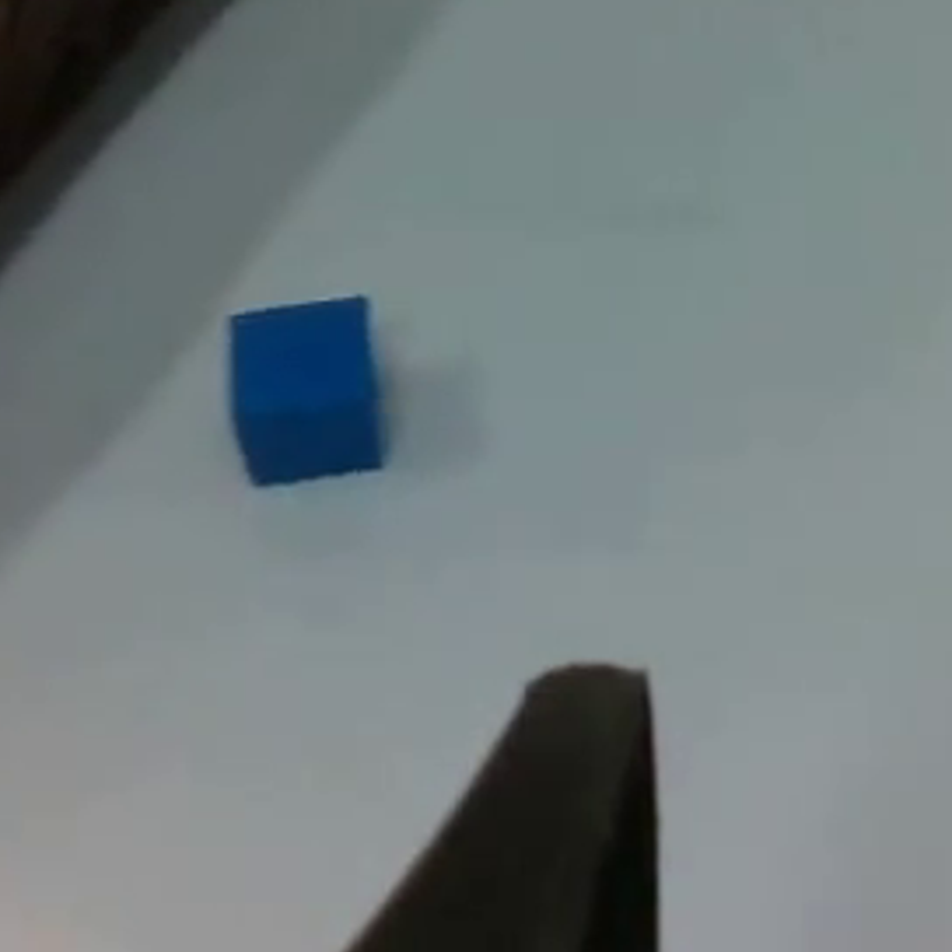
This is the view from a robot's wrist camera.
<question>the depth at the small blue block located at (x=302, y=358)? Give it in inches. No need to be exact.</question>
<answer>18in</answer>
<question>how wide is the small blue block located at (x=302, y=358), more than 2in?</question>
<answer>no</answer>
